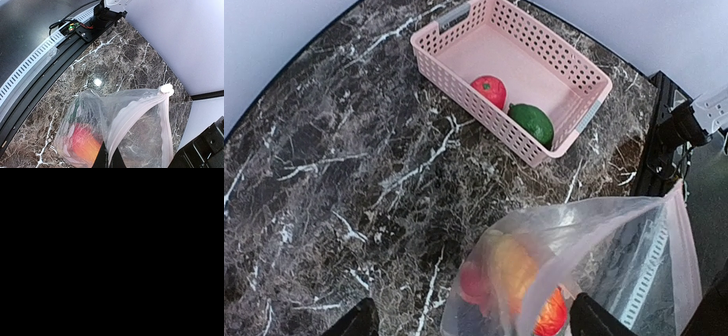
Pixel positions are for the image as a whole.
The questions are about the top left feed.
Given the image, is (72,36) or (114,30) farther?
(114,30)

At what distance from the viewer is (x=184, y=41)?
48.4cm

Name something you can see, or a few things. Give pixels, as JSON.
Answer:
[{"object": "zipper", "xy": [140, 108]}]

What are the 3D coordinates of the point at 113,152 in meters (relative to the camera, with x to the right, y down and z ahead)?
(0.004, 0.046, 0.072)

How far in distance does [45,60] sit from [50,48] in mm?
45

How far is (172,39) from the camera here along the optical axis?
524 millimetres

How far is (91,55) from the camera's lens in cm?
42.2

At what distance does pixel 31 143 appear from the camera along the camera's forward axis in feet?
0.92

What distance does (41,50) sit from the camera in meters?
0.34

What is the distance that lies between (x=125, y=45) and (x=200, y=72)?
0.47 metres

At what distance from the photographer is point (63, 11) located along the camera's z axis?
39.8 cm

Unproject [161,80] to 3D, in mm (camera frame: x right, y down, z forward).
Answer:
(262, -18, 561)

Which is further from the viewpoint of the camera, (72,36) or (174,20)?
(174,20)

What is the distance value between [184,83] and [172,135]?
1.187 ft

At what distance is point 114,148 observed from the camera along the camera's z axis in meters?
0.08

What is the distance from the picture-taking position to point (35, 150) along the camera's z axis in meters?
0.28

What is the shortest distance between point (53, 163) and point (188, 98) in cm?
80.6

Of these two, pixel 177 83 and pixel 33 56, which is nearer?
pixel 33 56
